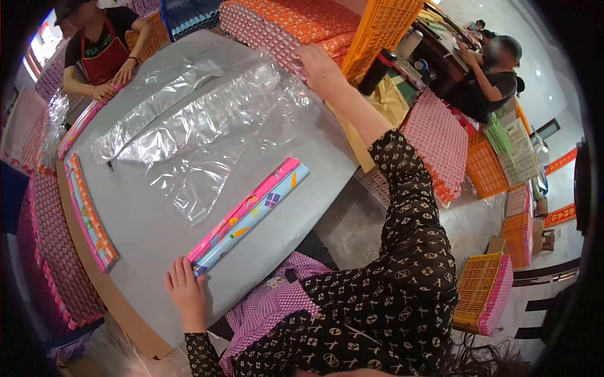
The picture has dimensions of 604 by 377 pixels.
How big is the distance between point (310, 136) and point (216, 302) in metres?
0.518

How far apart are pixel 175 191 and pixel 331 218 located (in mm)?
815

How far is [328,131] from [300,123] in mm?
91

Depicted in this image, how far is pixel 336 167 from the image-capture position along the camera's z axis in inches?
21.62

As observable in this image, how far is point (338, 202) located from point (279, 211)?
0.688 m

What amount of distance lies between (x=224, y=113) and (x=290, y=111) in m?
0.199

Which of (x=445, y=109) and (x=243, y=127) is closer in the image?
(x=243, y=127)

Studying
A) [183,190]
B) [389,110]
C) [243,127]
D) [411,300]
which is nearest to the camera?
[411,300]

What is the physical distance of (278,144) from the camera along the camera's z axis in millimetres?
522

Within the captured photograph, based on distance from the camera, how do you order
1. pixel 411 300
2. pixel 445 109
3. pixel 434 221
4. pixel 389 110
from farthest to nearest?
pixel 445 109, pixel 389 110, pixel 434 221, pixel 411 300

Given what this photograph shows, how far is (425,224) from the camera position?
0.677 ft

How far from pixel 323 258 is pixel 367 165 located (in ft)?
1.018

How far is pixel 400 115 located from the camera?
0.671 m

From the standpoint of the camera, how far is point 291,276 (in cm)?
44.9

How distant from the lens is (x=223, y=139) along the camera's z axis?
0.499 meters

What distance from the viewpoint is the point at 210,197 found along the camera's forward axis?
1.489 ft

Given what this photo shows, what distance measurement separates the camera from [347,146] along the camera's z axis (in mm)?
573

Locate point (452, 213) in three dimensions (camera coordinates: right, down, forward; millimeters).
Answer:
(1318, 222, 1196)

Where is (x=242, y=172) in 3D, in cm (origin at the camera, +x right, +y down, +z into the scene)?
(-12.8, -3.7, 47.9)

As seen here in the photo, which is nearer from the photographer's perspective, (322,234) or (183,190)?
(183,190)

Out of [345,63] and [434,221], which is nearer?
[434,221]

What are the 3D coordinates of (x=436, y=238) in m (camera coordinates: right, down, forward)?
(0.173, 0.062, 0.183)

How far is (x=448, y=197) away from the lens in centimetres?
68.3
